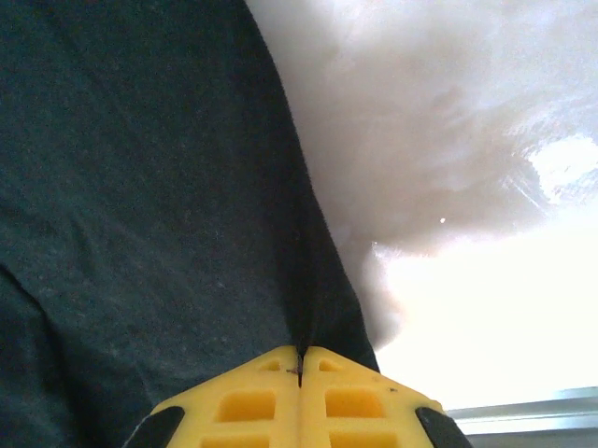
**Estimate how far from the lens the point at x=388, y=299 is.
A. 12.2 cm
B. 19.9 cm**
A

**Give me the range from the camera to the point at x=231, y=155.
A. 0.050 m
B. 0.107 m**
B

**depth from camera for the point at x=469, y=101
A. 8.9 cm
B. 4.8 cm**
A

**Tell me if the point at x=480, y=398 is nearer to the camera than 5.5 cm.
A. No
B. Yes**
A

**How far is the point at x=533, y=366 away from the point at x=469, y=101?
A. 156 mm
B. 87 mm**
B

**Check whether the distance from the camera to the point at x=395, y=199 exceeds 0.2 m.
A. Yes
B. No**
B

